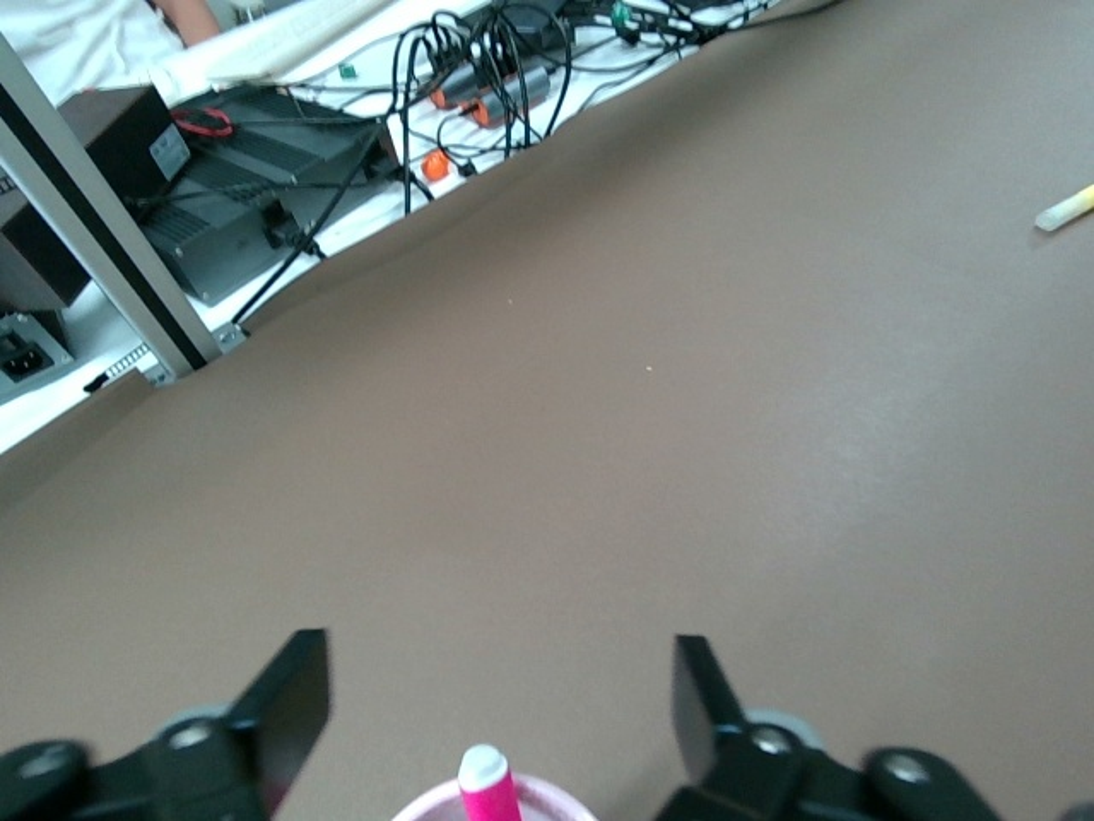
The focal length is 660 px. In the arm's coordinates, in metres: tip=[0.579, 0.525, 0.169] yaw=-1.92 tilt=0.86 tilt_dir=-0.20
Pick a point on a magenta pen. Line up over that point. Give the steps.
Magenta pen: at (486, 787)
Spot straight below the gripper: (594, 803)
Offset right in the image: about -0.024 m
Offset up in the image: about -0.013 m, after correcting for the viewing angle (in raw pixels, the point is above the landing spot)
Image right, in the arm's axes = (cos(yaw), sin(yaw)) = (cos(-1.92), sin(-1.92)) = (-0.342, -0.940)
Image up, in the arm's axes = (-sin(yaw), cos(yaw)) = (0.940, -0.342)
Move = offset right * image right + offset up * image up = -0.024 * (-0.342, -0.940) + (-0.013) * (0.940, -0.342) = (-0.004, 0.027) m
Goal = tip + move = (0.579, 0.525) + (-0.004, 0.027) = (0.575, 0.552) m
Distance to move = sqrt((-0.004)^2 + 0.027^2) = 0.027 m
Lined up before moving (within 0.02 m)? 0.027 >= 0.02, so no
